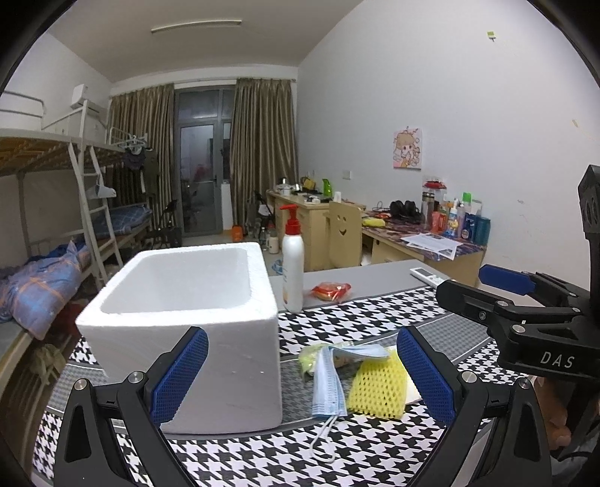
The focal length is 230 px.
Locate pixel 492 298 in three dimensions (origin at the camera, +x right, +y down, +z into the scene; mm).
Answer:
(105, 20, 94)

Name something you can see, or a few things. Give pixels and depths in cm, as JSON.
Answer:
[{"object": "table", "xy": [375, 289], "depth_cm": 52.8}]

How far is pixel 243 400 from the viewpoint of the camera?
17.7cm

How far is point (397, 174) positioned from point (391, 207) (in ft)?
1.246

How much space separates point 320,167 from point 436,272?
2577 millimetres

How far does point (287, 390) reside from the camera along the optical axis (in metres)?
0.266

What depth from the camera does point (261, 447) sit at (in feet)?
0.606

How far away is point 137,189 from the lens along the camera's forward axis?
2.921 m

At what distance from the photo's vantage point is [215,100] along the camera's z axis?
302.1 centimetres

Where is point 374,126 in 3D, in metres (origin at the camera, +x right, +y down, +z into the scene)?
(0.632, -1.184, 1.702)

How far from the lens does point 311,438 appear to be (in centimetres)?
19.9

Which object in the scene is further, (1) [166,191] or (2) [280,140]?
(2) [280,140]

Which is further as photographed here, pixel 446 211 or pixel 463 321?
pixel 446 211

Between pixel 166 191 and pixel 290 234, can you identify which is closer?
pixel 290 234

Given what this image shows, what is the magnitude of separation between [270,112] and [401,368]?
4.029m

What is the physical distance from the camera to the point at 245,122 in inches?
125.69

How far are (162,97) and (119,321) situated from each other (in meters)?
4.202

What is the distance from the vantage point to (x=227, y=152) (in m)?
3.432
